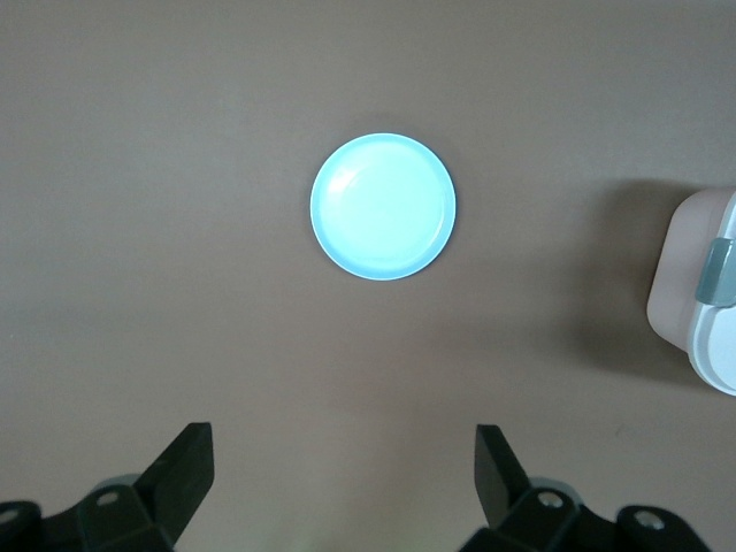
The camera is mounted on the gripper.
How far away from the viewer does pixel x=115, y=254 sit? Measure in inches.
Judging by eye, pixel x=115, y=254 is 24.3in from the camera.
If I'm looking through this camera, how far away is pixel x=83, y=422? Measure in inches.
The camera is separated from pixel x=83, y=422 by 26.0in.
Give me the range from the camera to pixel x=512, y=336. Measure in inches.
Looking through the camera, pixel x=512, y=336 is about 23.7in away.
